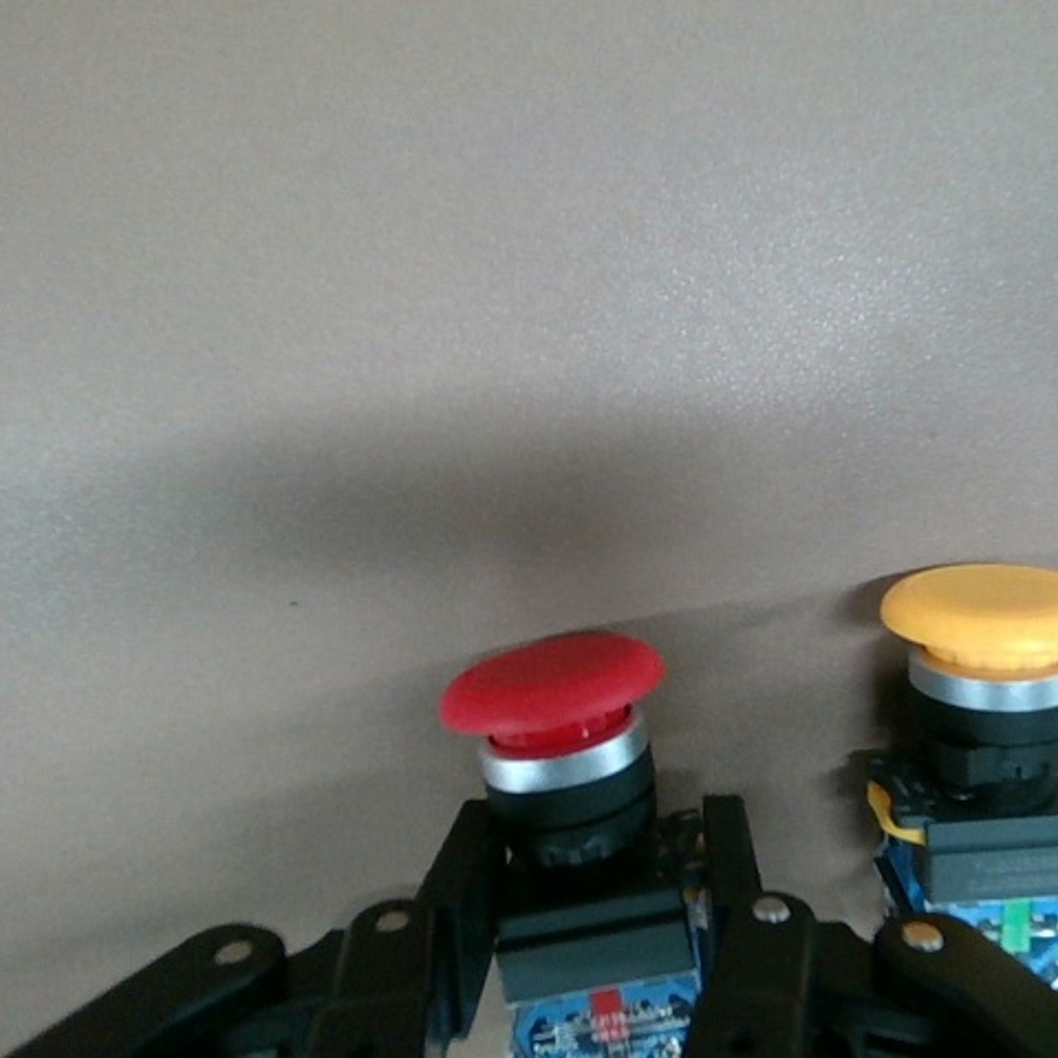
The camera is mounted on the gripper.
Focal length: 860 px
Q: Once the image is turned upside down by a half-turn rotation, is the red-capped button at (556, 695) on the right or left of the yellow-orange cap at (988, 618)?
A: right
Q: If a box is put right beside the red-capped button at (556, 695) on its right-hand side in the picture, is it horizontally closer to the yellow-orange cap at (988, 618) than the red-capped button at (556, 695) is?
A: yes
